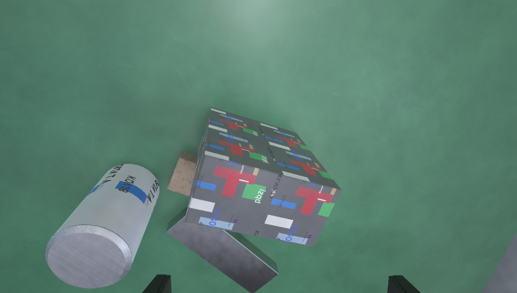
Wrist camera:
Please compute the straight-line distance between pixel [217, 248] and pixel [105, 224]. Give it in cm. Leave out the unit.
17.0

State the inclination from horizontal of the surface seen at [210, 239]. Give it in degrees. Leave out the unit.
0

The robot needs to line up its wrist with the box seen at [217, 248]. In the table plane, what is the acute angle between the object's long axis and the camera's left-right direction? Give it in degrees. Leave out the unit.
49

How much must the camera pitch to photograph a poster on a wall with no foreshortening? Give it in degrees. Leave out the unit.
67

